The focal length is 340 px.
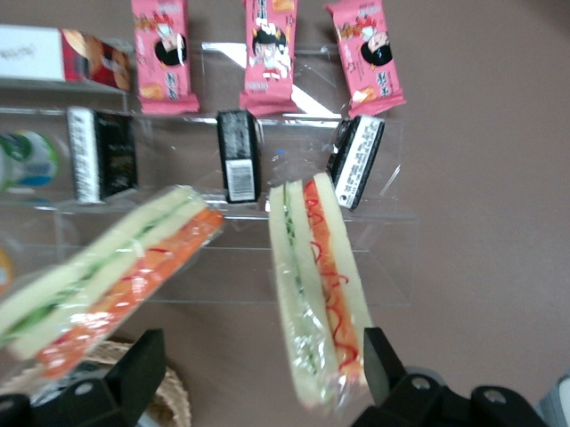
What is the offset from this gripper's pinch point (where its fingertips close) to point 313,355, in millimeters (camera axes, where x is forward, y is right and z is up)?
(35, 23, -25)

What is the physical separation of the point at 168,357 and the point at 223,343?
0.077 metres

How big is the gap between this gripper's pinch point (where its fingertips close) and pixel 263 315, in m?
0.304

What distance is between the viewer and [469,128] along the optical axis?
1.344ft

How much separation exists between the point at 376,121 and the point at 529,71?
271 mm

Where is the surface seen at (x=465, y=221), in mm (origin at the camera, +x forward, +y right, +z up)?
(429, 222, -9)

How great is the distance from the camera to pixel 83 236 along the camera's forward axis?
1.377 ft

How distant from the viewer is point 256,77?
0.335m

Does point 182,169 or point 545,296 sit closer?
point 182,169

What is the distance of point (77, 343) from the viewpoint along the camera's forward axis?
19.5cm

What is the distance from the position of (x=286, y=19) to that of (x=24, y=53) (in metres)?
0.229

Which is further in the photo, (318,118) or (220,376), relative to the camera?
(220,376)

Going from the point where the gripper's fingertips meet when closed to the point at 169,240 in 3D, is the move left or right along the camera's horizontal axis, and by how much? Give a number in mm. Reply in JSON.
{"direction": "left", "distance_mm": 73}

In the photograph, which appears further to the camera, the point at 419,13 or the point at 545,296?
the point at 545,296

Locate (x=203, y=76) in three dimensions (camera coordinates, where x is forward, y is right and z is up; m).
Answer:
(0.394, -0.098, 0.158)

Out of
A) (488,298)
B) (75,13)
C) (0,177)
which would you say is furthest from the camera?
(488,298)

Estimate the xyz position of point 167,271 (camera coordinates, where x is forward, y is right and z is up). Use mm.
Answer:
(232, -82, -39)

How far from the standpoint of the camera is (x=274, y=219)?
242mm

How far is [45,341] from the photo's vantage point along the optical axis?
184 millimetres

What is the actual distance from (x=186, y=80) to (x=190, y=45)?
8.1 cm

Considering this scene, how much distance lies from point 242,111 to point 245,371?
1.155 feet

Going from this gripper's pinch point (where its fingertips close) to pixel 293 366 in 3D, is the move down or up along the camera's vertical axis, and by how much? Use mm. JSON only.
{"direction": "down", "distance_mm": 30}

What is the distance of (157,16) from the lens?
32.4cm

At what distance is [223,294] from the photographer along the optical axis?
0.442 meters

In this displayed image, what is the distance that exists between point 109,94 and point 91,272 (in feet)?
0.853

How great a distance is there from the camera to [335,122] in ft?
1.319

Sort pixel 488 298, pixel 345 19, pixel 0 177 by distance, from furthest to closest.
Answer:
pixel 488 298, pixel 345 19, pixel 0 177
